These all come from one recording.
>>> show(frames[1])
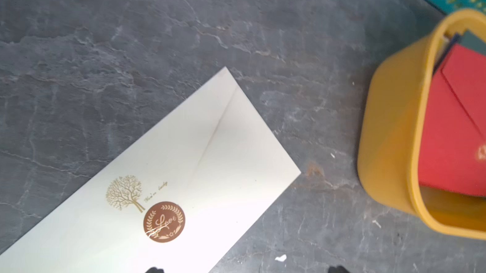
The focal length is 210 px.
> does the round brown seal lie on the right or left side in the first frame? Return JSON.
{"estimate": "left"}
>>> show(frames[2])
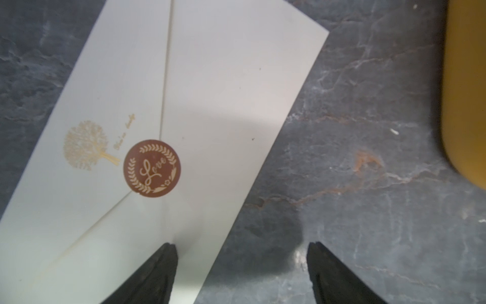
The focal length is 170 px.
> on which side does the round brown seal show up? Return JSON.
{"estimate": "left"}
